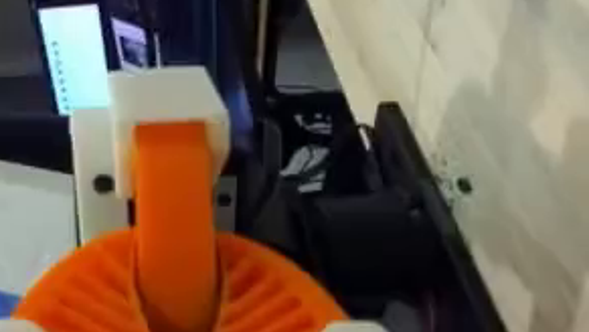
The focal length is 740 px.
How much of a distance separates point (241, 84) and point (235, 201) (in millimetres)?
696

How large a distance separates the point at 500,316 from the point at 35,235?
0.23 m

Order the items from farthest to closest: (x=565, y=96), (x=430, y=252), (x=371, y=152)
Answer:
(x=371, y=152) → (x=430, y=252) → (x=565, y=96)

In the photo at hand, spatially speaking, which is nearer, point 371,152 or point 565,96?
point 565,96

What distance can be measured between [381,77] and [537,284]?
225 millimetres

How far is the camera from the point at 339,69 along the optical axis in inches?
25.06

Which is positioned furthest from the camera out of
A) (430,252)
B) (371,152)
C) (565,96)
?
(371,152)

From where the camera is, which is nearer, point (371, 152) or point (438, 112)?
point (438, 112)

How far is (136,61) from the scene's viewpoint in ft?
4.06

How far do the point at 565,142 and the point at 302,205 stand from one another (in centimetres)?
15.7

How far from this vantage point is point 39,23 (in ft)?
6.43

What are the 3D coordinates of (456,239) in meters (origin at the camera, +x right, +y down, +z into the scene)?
(0.085, 0.040, 0.419)

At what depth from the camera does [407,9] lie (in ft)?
1.58

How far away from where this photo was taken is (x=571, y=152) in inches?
12.55

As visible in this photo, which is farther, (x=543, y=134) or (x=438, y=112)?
(x=438, y=112)

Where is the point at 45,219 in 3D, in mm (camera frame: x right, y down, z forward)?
(-102, 22, 292)

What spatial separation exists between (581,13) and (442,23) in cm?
12.9

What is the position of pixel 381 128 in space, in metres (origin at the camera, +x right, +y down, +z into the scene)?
(0.056, -0.024, 0.512)

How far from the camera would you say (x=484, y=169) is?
392 millimetres

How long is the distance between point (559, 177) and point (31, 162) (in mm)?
234

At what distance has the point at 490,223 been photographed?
387mm

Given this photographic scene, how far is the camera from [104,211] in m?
0.27

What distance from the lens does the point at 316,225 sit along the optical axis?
426 mm
